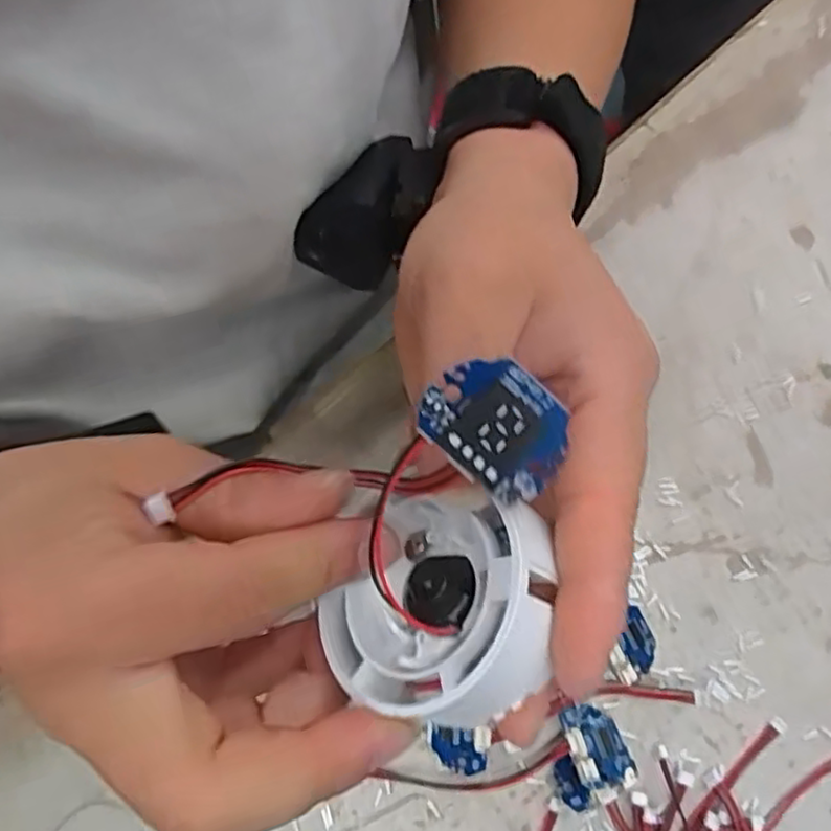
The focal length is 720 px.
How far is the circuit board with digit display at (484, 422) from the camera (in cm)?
13.6
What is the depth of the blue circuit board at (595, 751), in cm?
25.8
